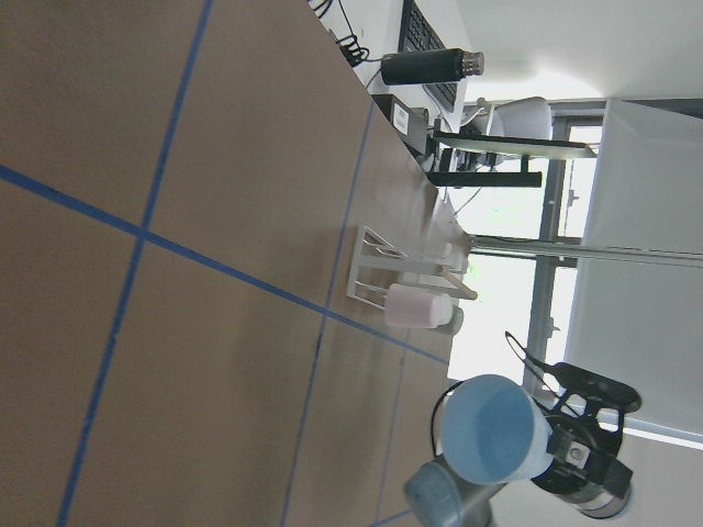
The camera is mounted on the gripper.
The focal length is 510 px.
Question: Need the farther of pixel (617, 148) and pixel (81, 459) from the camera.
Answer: pixel (617, 148)

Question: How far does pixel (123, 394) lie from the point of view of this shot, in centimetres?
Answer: roughly 51 cm

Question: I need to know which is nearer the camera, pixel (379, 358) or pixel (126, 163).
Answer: pixel (126, 163)

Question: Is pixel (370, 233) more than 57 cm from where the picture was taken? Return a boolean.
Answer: true

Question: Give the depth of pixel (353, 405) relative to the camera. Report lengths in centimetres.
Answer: roughly 98 cm

